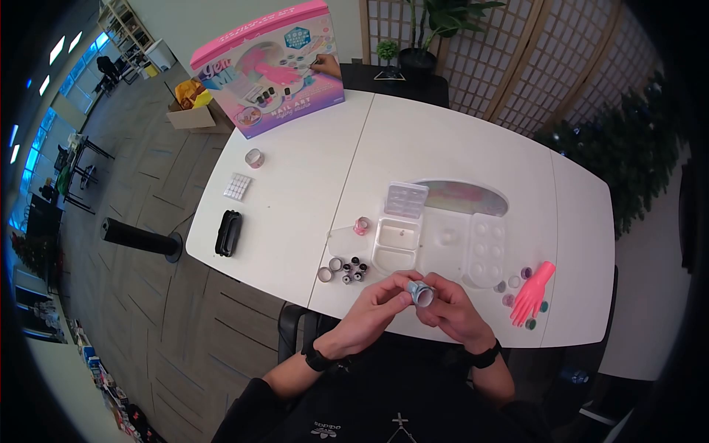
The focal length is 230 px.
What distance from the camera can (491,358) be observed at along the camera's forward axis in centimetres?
27.1

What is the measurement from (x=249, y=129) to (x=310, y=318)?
23.73 inches

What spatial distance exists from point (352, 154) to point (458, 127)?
1.002ft

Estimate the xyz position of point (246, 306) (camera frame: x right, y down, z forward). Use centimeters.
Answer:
(-65.4, 56.5, 123.5)

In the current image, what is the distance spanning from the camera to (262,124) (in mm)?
570

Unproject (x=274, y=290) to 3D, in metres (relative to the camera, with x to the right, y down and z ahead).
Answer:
(-0.175, 0.168, 0.475)

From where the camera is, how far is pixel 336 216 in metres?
0.505

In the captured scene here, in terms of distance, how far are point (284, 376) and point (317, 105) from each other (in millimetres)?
650

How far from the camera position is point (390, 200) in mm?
425

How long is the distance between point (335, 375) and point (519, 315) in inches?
17.10

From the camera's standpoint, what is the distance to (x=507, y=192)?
438 mm

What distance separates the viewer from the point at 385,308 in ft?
0.899

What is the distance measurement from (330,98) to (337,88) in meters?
0.038

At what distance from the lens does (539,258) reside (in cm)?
42.5

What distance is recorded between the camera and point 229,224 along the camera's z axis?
52.1 centimetres

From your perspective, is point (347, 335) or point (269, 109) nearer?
point (347, 335)

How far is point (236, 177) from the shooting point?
1.819ft

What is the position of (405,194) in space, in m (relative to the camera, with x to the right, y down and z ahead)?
(0.098, -0.039, 0.398)

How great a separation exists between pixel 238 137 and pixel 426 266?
0.627 meters
